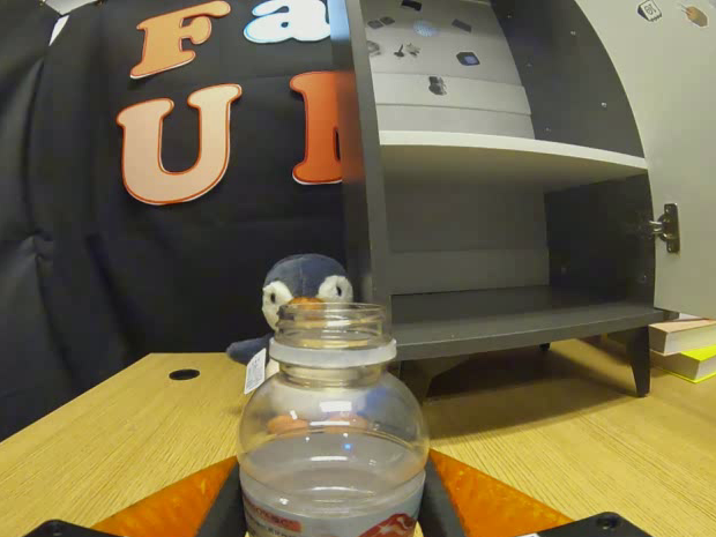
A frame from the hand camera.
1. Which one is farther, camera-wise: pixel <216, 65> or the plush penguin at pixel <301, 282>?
pixel <216, 65>
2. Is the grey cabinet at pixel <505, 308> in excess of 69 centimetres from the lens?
no
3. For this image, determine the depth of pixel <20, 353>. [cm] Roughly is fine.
54 centimetres
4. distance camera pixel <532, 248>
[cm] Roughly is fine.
61 centimetres
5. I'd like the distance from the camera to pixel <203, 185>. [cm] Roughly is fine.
73 centimetres
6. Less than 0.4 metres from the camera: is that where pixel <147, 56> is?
no
